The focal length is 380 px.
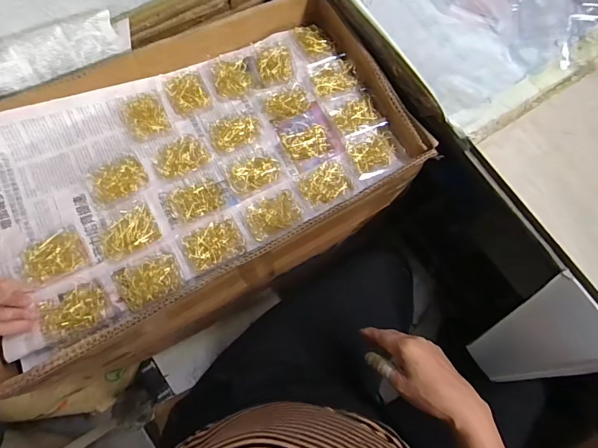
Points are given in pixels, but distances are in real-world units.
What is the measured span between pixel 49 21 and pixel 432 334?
114.1 cm

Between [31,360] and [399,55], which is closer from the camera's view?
[31,360]

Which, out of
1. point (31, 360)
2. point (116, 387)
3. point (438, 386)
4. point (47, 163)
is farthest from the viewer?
point (116, 387)

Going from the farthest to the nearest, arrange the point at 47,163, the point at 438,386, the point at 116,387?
the point at 116,387 → the point at 47,163 → the point at 438,386

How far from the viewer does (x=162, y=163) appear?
504 mm

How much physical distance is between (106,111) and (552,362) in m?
0.679

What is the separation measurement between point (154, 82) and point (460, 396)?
22.06 inches

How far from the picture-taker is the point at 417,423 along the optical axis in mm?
503

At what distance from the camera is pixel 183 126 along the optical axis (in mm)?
536

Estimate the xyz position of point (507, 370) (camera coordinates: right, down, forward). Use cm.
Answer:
(27.9, 19.6, 50.9)

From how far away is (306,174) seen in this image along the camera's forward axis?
1.671 ft

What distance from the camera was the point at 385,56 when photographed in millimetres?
515

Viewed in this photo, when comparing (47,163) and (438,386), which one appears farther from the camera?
(47,163)

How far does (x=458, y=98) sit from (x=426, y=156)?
0.088 metres

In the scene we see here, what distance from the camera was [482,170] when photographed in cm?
48.5

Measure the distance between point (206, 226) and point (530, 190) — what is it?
404mm

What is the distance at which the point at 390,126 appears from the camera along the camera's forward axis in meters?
0.531

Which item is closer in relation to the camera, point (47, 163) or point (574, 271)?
point (574, 271)

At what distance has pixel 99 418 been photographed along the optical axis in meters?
0.985

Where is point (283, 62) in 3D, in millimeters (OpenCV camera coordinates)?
(-24, -240, 565)

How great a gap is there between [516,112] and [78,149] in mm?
580

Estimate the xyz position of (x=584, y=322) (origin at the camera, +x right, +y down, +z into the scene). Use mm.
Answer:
(342, 118, 456)

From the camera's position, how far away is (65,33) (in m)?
0.539
